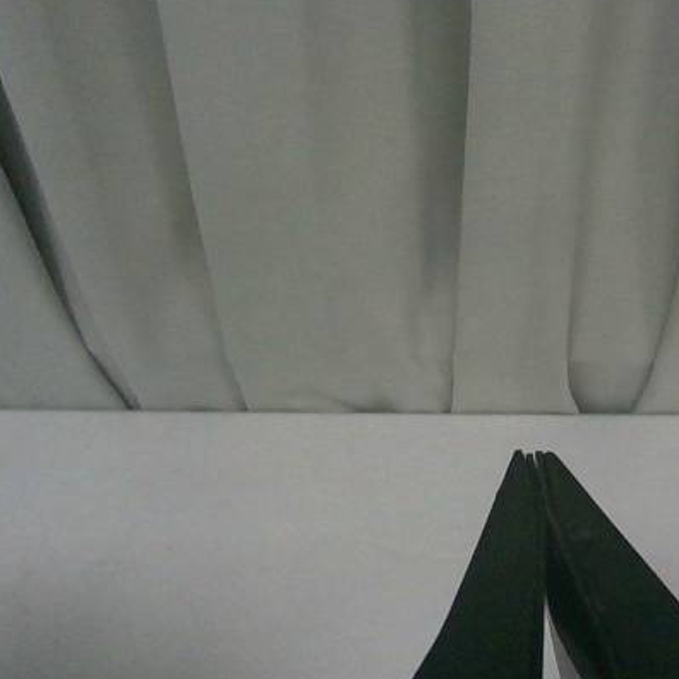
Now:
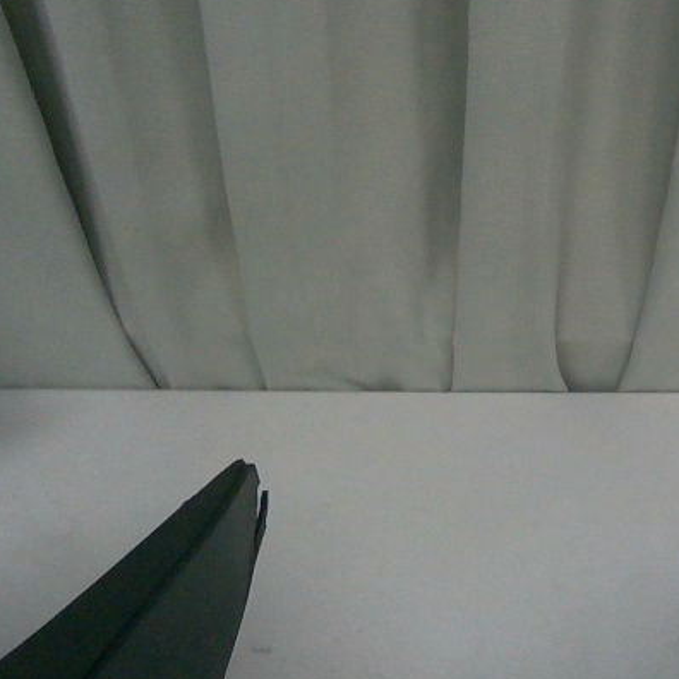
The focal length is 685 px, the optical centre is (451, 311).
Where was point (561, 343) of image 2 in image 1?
[573, 363]
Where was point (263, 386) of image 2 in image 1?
[243, 407]
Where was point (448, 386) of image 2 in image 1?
[447, 407]
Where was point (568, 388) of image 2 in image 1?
[579, 410]
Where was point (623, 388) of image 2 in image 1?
[640, 410]
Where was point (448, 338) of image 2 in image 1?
[447, 357]
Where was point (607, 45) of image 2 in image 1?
[634, 29]
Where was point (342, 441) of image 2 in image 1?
[329, 472]
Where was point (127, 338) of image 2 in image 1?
[91, 357]
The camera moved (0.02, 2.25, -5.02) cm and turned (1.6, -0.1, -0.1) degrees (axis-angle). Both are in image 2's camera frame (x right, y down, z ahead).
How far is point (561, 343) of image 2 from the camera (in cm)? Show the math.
Same point in image 1: (573, 363)
Lens distortion: small
With the camera's turn undone = (573, 363) rotated by (-1.6, 0.1, 0.1) degrees = (574, 383)
Shift in y = 383 - 343 = 40 px
Pixels from centre = 383 - 311 = 72 px
Depth = (focal length * move down - pixels from centre * move ahead) / shift = (685 * 2.25 - 72 * (-5.02)) / 40 = (1541.25 - (-361.44)) / 40 = 1902.69 / 40 = 47.6 cm
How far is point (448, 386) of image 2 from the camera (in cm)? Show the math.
Same point in image 1: (447, 407)
Lens distortion: small
With the camera's turn undone = (447, 407) rotated by (-1.6, 0.1, 0.1) degrees = (448, 427)
Shift in y = 427 - 386 = 41 px
Pixels from centre = 427 - 311 = 116 px
Depth = (focal length * move down - pixels from centre * move ahead) / shift = (685 * 2.25 - 116 * (-5.02)) / 41 = (1541.25 - (-582.32)) / 41 = 2123.57 / 41 = 51.8 cm
